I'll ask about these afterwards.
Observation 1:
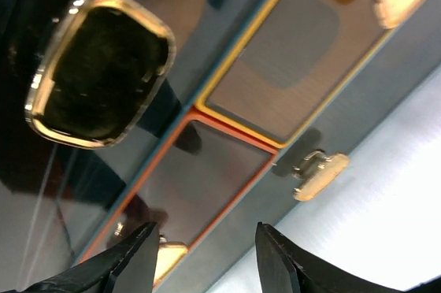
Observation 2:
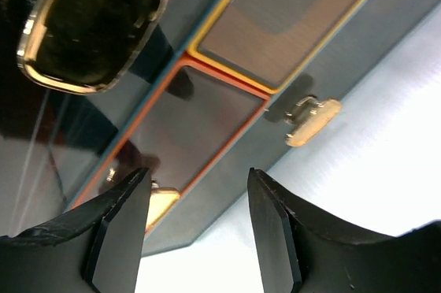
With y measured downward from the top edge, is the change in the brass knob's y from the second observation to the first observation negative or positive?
positive
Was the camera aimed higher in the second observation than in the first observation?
no
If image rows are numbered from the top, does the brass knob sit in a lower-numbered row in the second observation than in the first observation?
yes
